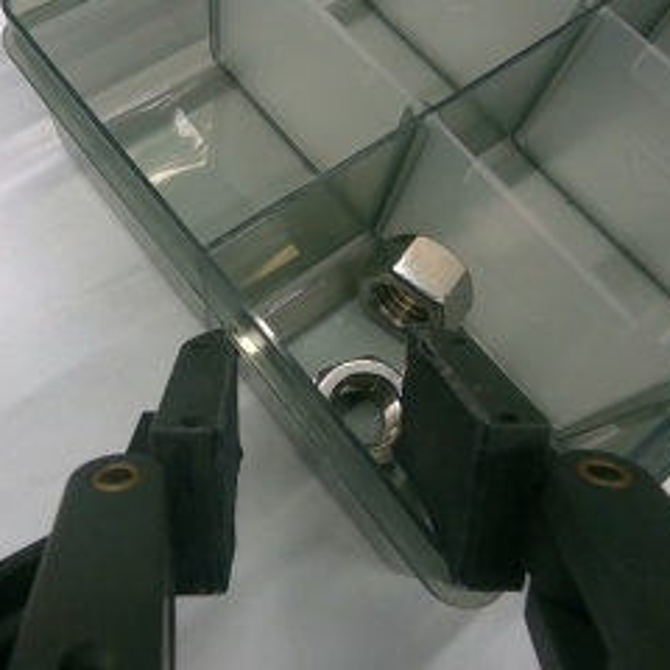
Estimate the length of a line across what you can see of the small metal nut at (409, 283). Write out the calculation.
Physical size ≈ 2.2 cm
Edges: (361, 283), (470, 283)
Size in pixels = 470 − 361 = 109 px
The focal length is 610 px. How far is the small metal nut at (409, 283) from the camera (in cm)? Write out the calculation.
Depth = focal length × physical size ÷ size in pixels = 610 × 2.2 ÷ 109 = 12.3 cm
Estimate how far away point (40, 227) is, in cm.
14.0
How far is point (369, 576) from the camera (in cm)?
11.9
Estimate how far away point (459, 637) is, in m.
0.12
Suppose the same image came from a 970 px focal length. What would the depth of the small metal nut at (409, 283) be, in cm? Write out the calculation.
Depth = focal length × physical size ÷ size in pixels = 970 × 2.2 ÷ 109 = 19.6 cm
